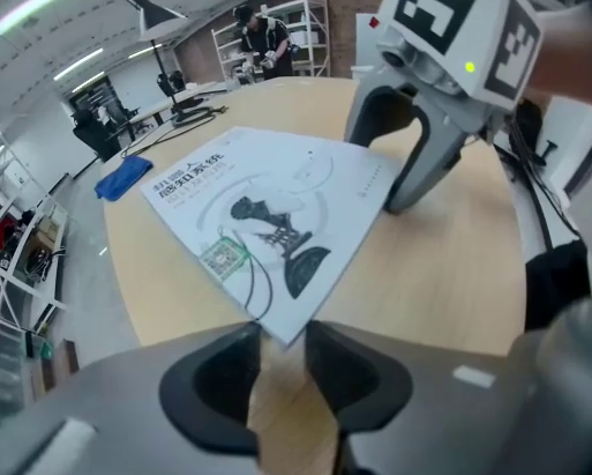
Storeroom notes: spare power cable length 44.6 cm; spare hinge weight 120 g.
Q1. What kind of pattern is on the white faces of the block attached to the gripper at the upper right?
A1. The faces carry black squares with blocky white shapes inside, like fiducial markers.

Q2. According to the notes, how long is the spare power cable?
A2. The spare power cable is 44.6 cm long.

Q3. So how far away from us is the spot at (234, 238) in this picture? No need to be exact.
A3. around 0.12 m

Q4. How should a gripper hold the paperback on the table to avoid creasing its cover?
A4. Grip an edge gently, keeping it flat.

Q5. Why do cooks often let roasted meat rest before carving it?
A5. Resting helps the meat hold on to its juices when it is cut.

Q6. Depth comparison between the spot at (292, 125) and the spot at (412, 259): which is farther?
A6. the spot at (292, 125)

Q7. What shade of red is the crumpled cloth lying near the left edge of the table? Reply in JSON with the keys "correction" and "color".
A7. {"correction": "The cloth is not red", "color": "blue"}

